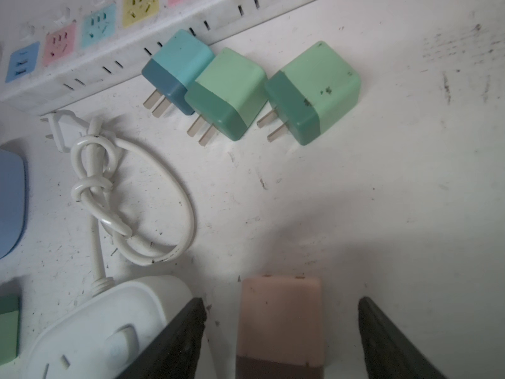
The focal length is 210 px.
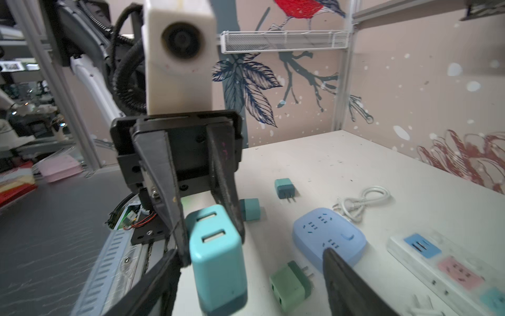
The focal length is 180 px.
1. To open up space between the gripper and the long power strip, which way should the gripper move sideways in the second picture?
Left
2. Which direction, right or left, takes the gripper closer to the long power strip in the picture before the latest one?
Left
